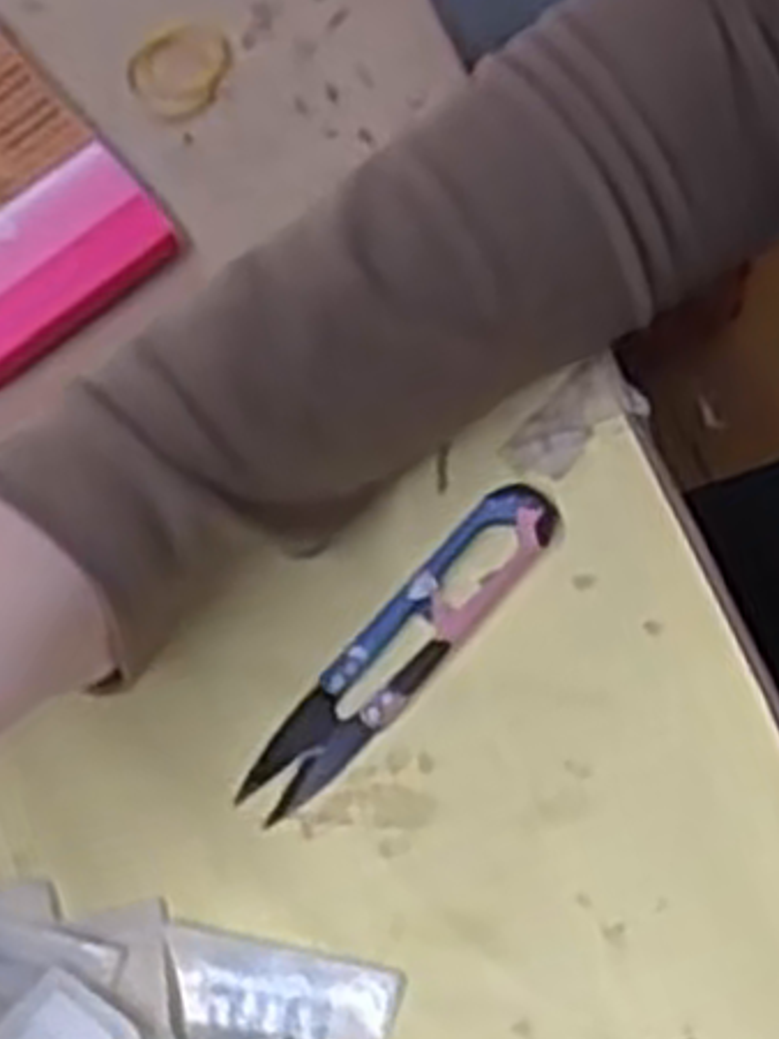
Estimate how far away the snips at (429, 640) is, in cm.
42.8
